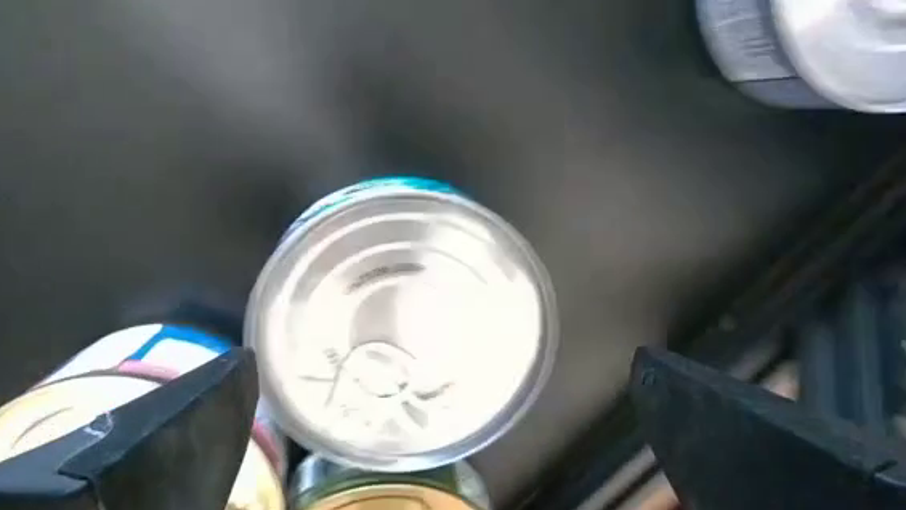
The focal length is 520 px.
Can you tell me how I should move the hand, sideways, vertically and forward or back, to get to the silver lid at (850, 39)?
Answer: Right by 10.4 cm, up by 6.9 cm, forward by 5.3 cm
the 3d offset from hand to the tin at (812, 55) in hand frame
Answer: Right by 9.4 cm, up by 6.5 cm, forward by 5.2 cm
